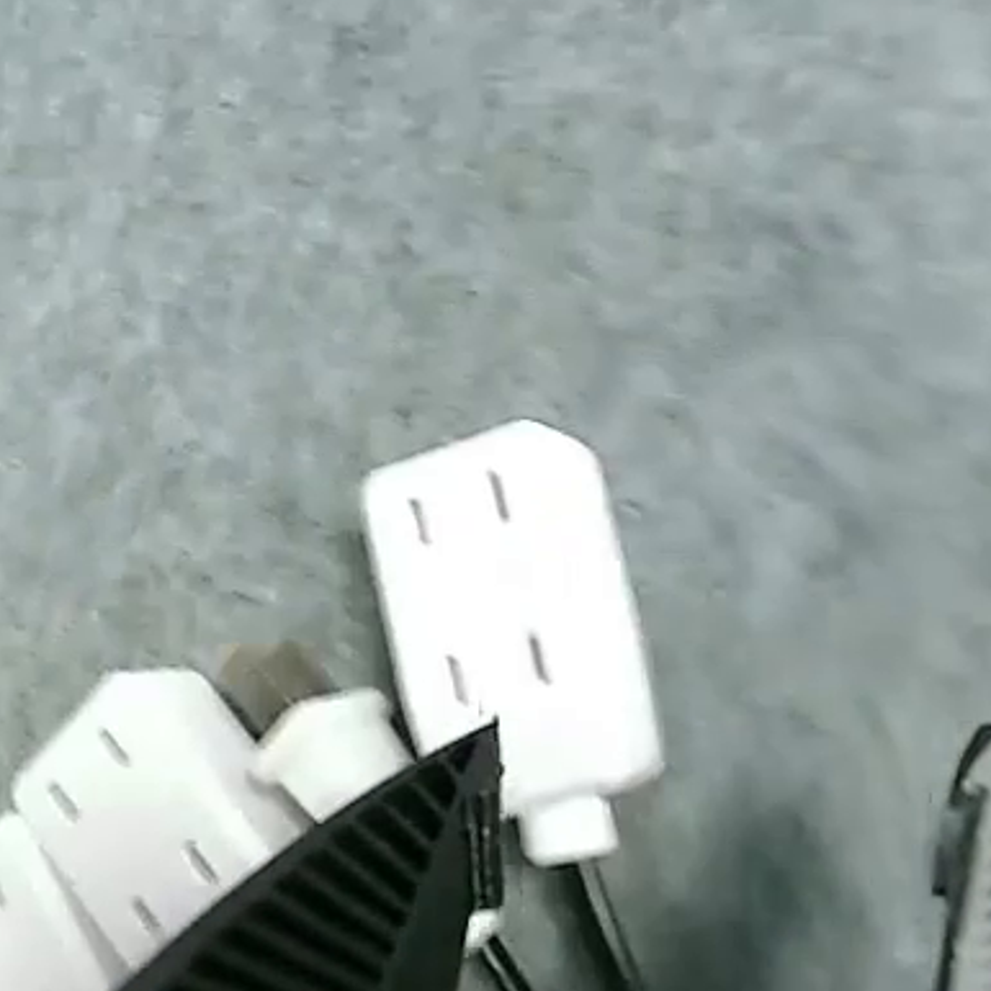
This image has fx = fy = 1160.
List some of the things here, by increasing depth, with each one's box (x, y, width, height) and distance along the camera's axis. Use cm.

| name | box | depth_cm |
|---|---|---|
| white power plug | [363, 422, 301, 440] | 15.2 |
| white power outlet | [13, 669, 296, 299] | 16.7 |

